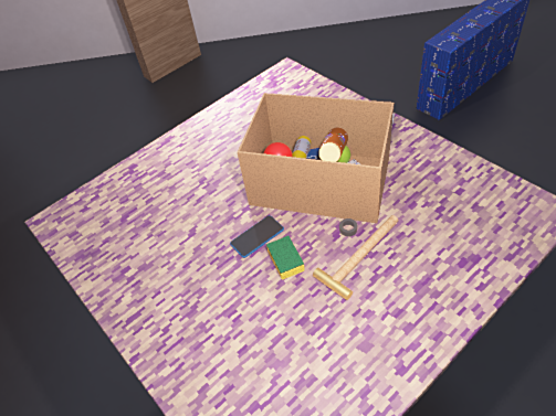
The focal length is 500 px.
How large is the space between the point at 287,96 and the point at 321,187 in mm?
310

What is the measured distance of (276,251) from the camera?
134.5 centimetres

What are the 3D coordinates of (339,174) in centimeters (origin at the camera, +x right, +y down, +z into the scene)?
(16.0, -8.6, 130.4)

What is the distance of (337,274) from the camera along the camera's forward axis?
4.244ft

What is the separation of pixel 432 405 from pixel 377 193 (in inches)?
42.42

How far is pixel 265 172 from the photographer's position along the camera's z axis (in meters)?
1.374

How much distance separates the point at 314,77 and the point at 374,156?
0.481 meters

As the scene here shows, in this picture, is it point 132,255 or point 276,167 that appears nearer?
point 276,167

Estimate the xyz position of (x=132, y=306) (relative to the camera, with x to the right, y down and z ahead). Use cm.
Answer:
(-38.6, 26.0, 132.3)

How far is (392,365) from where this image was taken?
1154 millimetres

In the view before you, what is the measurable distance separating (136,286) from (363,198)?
2.158 ft

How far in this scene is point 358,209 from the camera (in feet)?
4.557

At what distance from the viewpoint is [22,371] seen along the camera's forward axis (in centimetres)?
222.6

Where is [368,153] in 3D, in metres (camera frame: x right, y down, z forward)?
(0.282, -0.169, 1.571)

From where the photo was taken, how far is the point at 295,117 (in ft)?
5.030

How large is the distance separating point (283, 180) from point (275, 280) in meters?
0.273

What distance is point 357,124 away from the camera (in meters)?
1.490

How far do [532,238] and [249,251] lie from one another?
29.26 inches

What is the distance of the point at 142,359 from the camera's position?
1.224 metres
